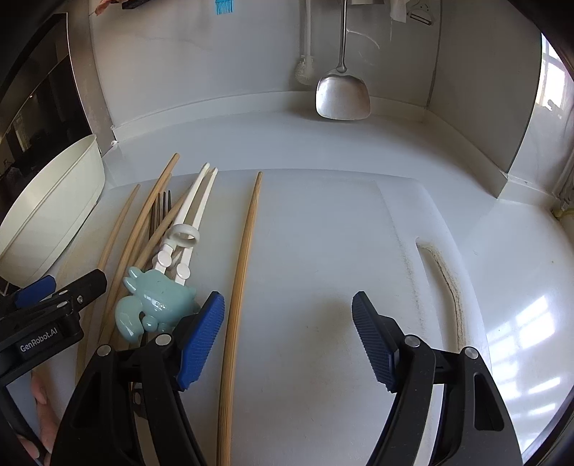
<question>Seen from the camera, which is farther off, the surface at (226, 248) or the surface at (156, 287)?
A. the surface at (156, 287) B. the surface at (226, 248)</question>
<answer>B</answer>
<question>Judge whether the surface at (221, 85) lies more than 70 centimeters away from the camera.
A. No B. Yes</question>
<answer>A</answer>
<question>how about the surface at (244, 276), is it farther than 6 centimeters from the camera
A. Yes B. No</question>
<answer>A</answer>
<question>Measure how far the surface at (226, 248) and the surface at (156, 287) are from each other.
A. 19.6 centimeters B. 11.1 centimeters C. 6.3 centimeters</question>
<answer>C</answer>
